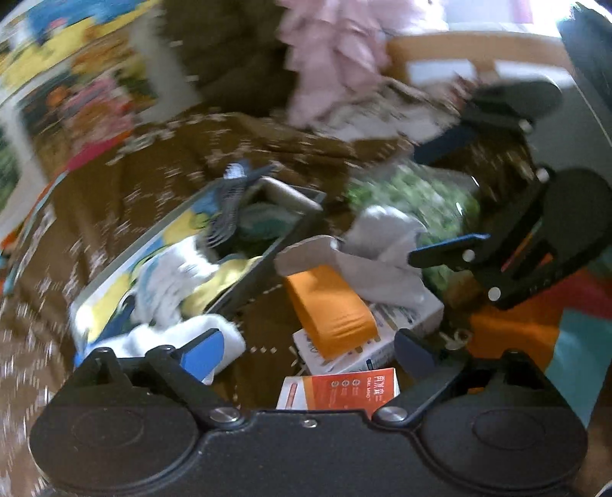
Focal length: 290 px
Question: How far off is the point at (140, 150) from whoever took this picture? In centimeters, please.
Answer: Roughly 52.6 cm

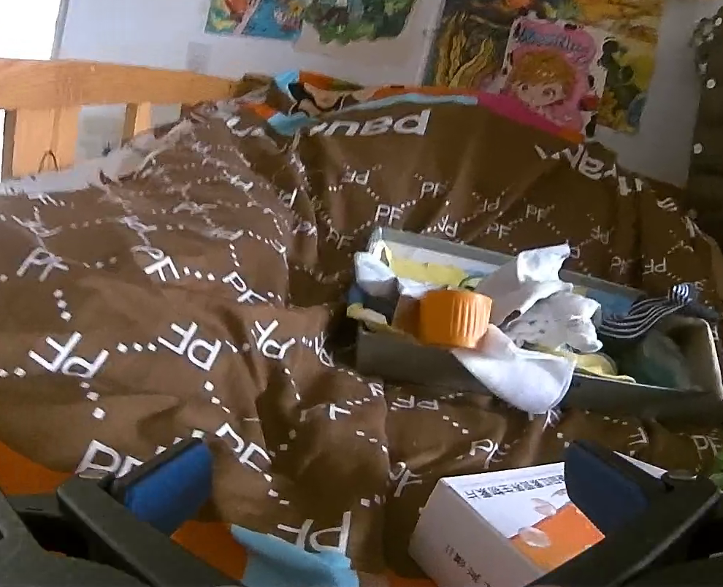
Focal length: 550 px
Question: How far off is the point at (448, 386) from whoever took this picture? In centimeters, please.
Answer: Roughly 40.0 cm

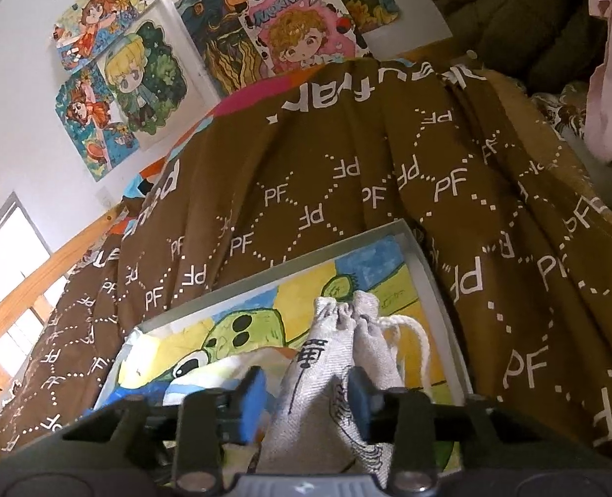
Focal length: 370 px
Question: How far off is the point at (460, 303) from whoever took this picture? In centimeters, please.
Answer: Roughly 21.1 cm

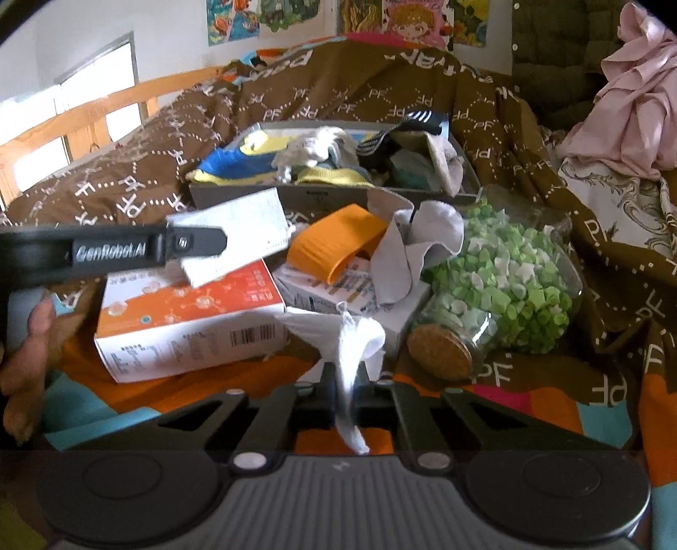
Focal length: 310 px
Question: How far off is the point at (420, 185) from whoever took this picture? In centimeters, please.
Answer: Roughly 33.9 cm

